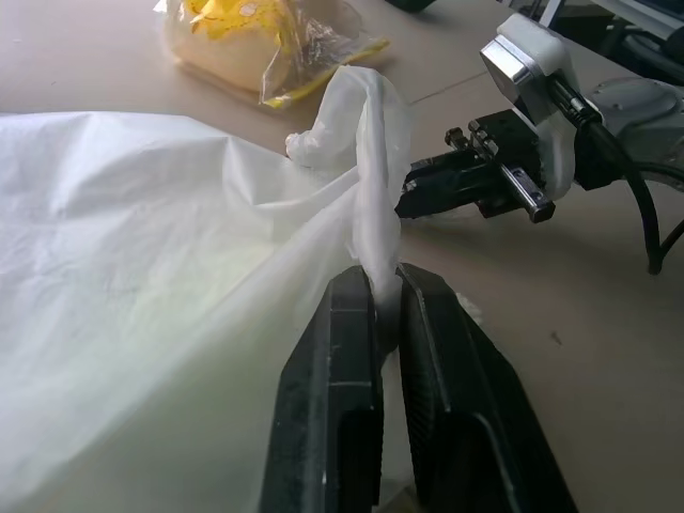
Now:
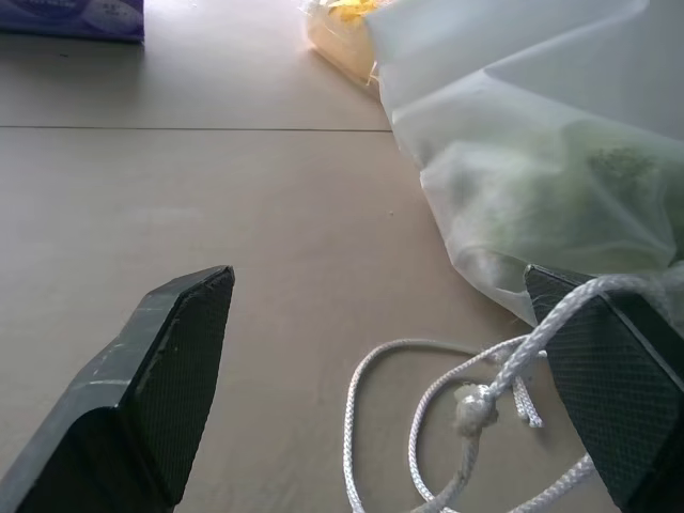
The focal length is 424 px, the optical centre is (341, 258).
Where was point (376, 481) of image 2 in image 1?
out of view
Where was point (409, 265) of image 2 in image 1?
hidden
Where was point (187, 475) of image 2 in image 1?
on the gripper
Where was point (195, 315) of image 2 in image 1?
on the gripper
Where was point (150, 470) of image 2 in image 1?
on the gripper
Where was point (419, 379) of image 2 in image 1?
hidden
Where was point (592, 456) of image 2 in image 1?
on the gripper
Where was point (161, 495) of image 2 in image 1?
on the gripper
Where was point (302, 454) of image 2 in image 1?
out of view
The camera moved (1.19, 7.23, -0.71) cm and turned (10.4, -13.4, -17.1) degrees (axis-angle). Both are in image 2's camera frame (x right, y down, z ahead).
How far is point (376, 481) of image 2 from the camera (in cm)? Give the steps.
Same point in image 1: out of view, so can't triangulate
Estimated depth ≈ 12.0 cm
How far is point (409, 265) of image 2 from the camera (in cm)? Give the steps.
Same point in image 1: hidden, so can't triangulate
Estimated depth ≈ 19.0 cm
